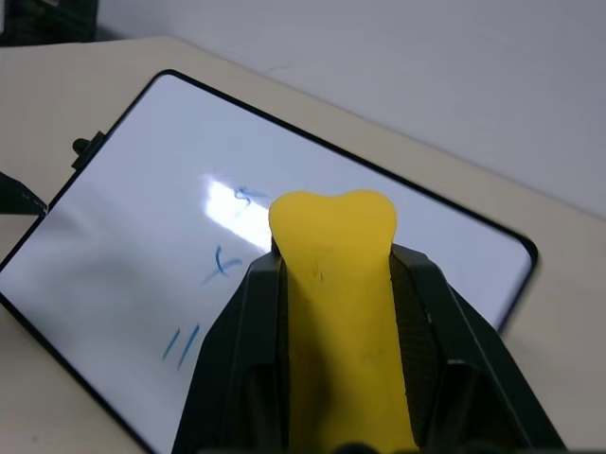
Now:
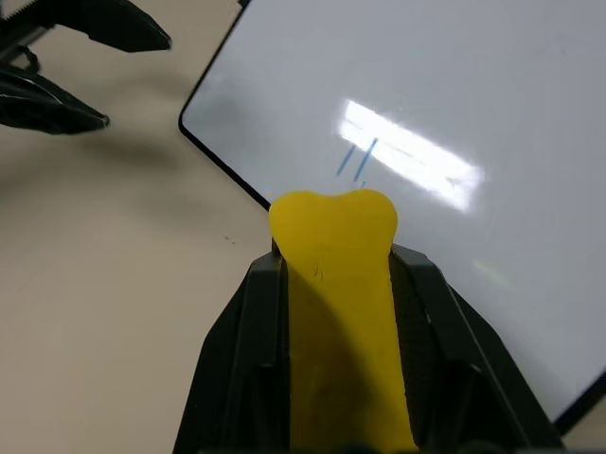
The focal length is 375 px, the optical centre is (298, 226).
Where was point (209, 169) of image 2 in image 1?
[36, 342]
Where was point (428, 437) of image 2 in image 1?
on the gripper
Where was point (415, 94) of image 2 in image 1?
hidden
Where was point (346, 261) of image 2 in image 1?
moved
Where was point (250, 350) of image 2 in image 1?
on the gripper
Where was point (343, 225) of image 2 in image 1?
moved
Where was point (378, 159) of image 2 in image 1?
hidden
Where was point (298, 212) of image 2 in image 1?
moved
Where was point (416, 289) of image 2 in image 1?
on the gripper
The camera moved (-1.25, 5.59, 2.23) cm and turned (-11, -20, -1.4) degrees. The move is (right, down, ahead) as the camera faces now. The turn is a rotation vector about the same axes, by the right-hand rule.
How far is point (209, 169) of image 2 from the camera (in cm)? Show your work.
Match in image 1: (36, 342)
Lens distortion: small
Without the rotation = (36, 342) rotated by (11, 20, 1.4) degrees = (202, 251)
Parallax in y = 251 - 169 = 82 px
Pixels from centre = 251 - 226 = 25 px
Depth = (focal length × move down - pixels from centre × move ahead) / parallax = (375 × 5.59 - 25 × 2.23) / 82 = (2096.25 - 55.75) / 82 = 2040.5 / 82 = 24.9 cm
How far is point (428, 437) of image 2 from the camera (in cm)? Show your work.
Match in image 1: it moves with the camera, so can't triangulate
Depth ≈ 6.9 cm
